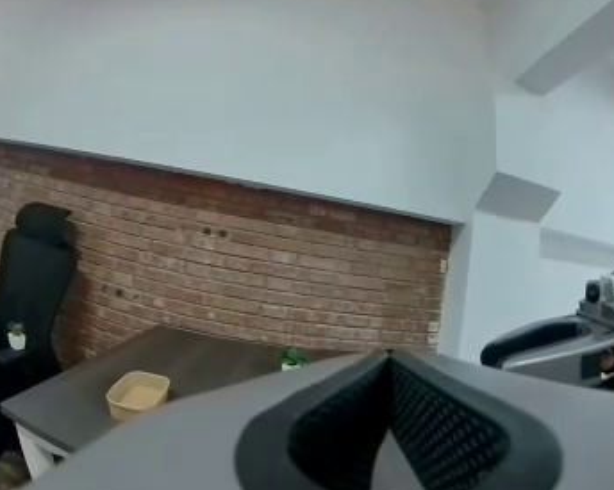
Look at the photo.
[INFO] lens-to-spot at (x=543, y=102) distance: 85 cm.
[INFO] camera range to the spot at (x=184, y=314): 121 cm.
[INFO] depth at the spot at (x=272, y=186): 111 cm.
